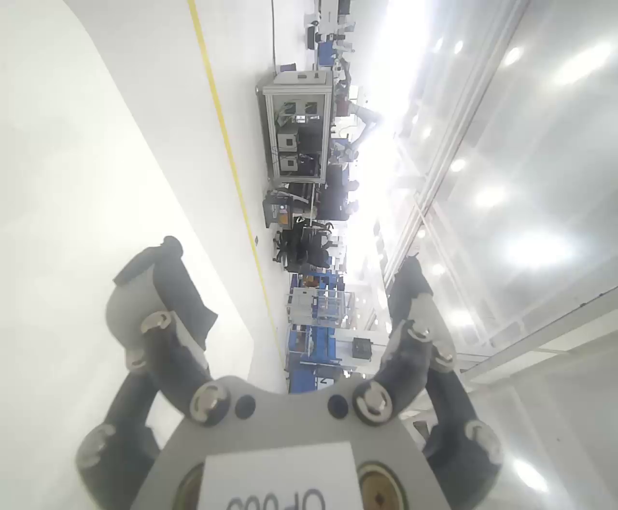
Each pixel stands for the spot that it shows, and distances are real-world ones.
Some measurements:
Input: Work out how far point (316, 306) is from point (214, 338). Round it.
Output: 5.8 m
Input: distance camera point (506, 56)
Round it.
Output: 3.4 m
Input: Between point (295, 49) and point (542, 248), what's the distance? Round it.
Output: 5.1 m
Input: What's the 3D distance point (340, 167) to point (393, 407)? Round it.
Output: 3.6 m
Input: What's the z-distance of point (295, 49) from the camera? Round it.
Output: 3.7 m
